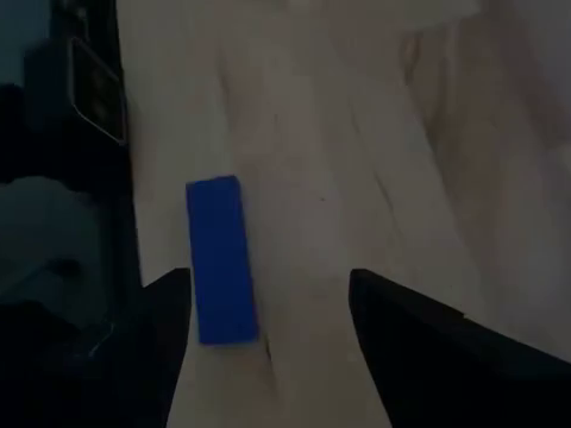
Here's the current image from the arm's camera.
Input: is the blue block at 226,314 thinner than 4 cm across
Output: yes
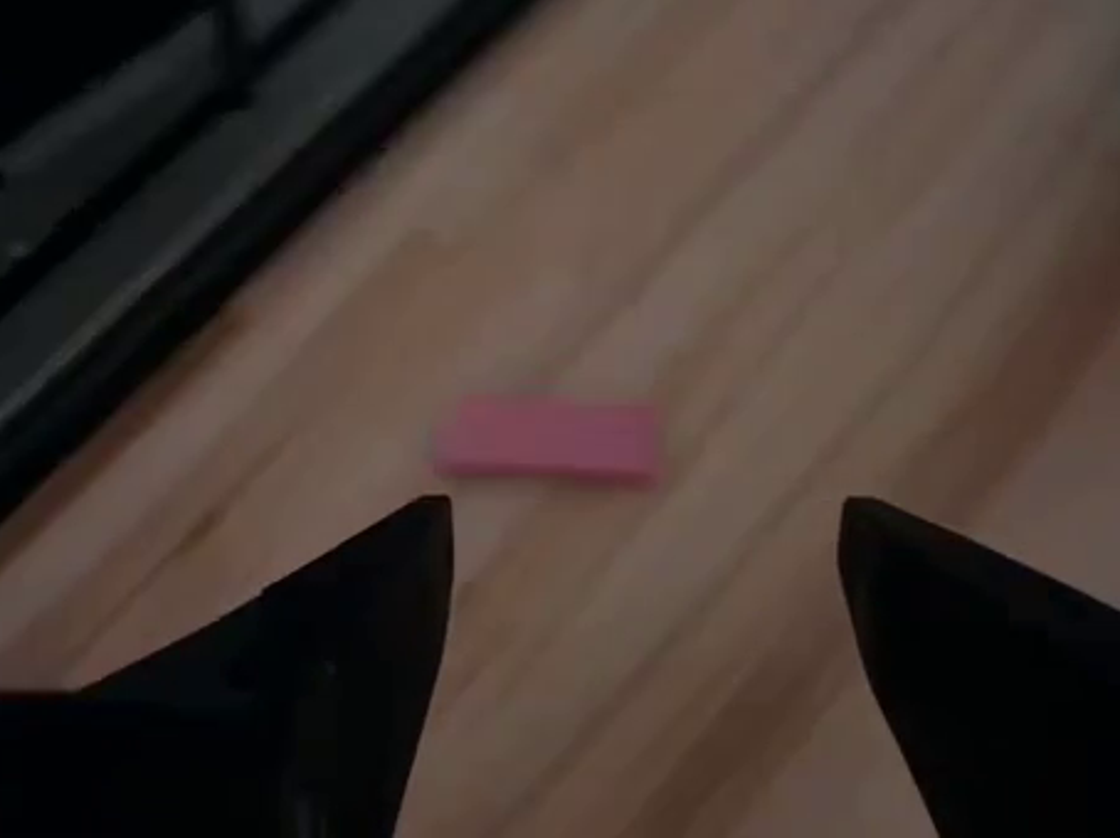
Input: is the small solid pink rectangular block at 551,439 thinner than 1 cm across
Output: no
